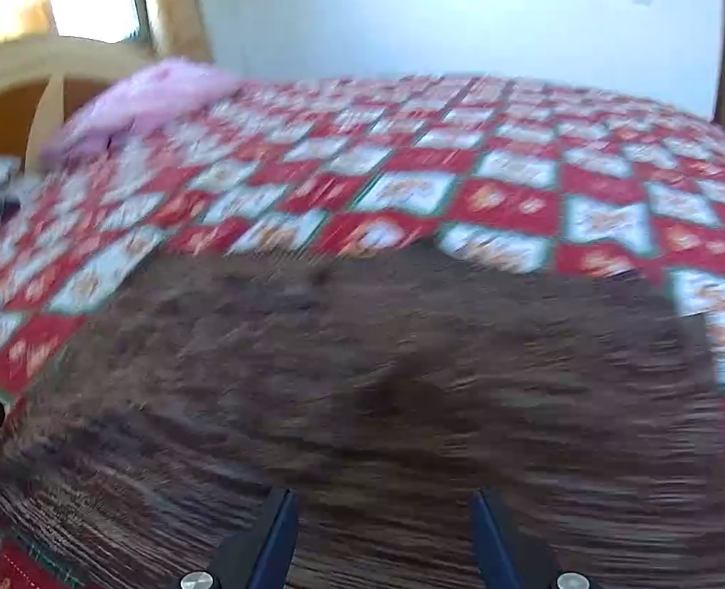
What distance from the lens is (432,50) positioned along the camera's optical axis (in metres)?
1.86

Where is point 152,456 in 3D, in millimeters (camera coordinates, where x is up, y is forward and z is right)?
(-76, 187, -106)

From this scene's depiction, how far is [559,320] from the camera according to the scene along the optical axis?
230 millimetres

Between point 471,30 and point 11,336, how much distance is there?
2108 millimetres

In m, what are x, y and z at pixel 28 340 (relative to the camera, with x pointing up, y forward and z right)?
(-0.024, 0.319, -0.315)

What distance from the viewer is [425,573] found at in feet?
0.43

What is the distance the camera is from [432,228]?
1.152 feet

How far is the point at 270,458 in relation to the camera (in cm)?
17.5

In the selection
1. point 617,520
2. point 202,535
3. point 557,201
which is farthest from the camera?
point 557,201

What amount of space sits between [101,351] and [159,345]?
61mm

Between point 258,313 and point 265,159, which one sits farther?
point 265,159

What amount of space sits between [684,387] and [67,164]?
1460mm

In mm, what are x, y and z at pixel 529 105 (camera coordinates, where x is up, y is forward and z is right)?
(399, 778, 324)

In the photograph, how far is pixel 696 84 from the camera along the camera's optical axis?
148.2cm

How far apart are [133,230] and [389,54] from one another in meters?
1.87

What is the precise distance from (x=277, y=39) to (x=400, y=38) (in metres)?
0.64

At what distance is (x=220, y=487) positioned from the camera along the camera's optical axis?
0.555 feet

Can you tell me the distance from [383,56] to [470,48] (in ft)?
1.38

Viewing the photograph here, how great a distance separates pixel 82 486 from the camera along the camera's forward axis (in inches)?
7.03

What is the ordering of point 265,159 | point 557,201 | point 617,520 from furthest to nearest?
point 265,159 → point 557,201 → point 617,520

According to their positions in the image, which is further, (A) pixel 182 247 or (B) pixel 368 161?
(B) pixel 368 161

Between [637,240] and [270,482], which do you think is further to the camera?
[637,240]

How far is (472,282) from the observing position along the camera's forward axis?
0.866ft
